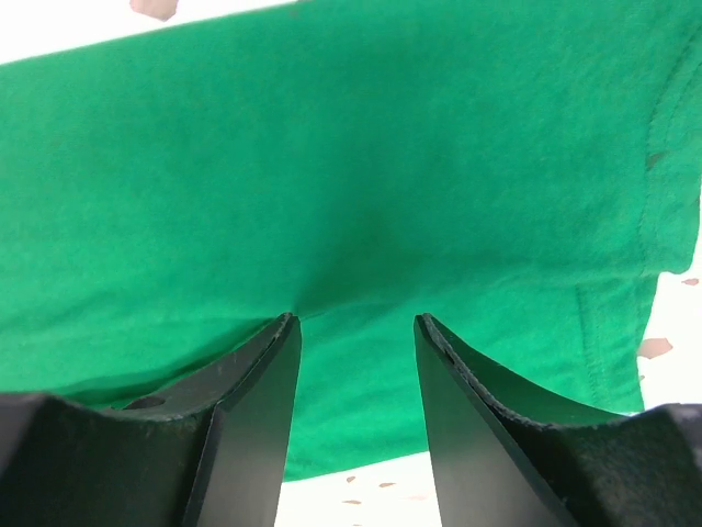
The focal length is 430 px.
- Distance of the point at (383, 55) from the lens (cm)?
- It's roughly 11.6 cm from the lens.
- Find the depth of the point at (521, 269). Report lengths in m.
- Somewhere near 0.165 m.
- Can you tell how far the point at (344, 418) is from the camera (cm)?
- 21.3 cm, roughly.
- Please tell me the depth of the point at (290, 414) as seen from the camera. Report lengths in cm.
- It's 13.1 cm away.
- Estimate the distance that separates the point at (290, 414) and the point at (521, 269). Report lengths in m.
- About 0.100 m.
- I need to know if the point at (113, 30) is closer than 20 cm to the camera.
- Yes.
